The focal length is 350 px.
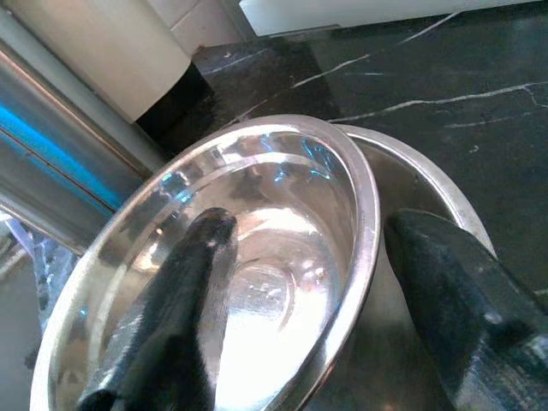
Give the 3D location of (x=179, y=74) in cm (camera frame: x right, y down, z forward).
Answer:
(-10.6, -14.3, 37.5)

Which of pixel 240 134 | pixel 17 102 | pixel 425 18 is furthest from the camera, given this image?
pixel 425 18

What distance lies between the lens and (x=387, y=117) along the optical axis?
7.96 inches

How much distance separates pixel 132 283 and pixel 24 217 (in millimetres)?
131

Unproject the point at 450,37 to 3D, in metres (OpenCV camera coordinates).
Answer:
(0.114, -0.108, 0.221)

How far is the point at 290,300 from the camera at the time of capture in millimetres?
139

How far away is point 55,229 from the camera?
254mm

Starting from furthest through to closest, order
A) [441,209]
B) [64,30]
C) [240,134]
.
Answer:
1. [64,30]
2. [240,134]
3. [441,209]

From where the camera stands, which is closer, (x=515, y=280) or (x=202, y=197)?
(x=515, y=280)

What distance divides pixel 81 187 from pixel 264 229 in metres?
0.157

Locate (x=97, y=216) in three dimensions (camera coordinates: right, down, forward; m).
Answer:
(-0.134, 0.010, 0.257)

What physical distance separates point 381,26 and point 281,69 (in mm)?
96

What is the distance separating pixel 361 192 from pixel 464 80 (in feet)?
0.450

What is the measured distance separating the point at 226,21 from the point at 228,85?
0.796 feet

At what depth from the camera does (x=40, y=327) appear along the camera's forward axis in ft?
0.843

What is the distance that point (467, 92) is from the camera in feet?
0.600

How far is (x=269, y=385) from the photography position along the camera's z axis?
123 mm

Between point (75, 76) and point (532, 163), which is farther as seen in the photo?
point (75, 76)

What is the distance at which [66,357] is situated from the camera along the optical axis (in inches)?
5.76

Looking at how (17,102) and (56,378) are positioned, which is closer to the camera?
(56,378)

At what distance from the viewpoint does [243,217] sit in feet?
0.561

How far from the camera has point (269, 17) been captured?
0.440m

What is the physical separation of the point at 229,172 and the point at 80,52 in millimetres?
230
